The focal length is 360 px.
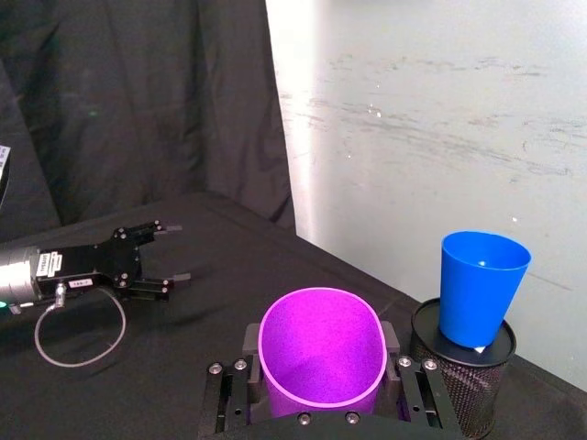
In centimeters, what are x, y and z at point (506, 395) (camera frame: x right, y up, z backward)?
(21.5, -17.6, -35.9)

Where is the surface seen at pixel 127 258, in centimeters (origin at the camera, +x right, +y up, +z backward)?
(-18.2, -4.2, -39.8)

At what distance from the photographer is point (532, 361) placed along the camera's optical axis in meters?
0.678

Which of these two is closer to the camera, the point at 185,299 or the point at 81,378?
the point at 81,378

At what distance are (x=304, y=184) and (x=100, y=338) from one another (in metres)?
0.745

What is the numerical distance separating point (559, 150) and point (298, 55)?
2.096 ft

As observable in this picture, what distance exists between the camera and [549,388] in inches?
14.37

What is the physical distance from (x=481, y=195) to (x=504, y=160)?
3.01 inches

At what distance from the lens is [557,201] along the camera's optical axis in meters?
0.566

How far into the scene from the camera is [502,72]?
57.5 centimetres

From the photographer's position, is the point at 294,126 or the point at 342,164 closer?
the point at 342,164

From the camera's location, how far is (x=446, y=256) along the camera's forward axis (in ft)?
0.916

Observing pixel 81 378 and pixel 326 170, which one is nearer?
pixel 81 378

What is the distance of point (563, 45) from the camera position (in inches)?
19.84

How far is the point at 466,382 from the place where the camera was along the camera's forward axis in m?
0.286

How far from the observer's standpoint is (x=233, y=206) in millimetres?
819

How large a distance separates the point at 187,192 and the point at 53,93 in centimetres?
34.2
